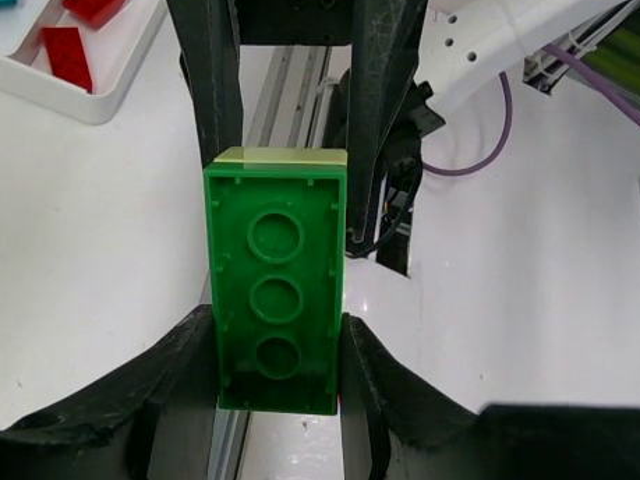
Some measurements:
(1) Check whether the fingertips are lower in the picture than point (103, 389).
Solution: No.
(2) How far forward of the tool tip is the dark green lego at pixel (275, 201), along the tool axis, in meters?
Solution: 0.011 meters.
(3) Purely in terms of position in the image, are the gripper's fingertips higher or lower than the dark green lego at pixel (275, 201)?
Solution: Lower.
